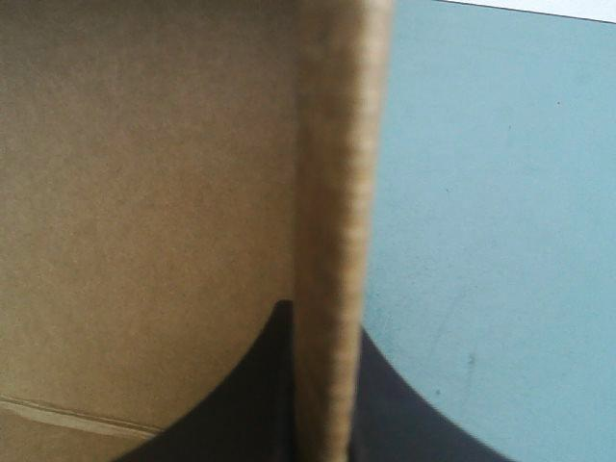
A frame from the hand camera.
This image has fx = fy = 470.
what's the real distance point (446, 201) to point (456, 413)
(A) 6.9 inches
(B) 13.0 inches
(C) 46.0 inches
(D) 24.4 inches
A
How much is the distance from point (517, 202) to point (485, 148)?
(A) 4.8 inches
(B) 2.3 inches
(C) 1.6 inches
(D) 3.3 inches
B
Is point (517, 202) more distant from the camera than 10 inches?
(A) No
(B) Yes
B
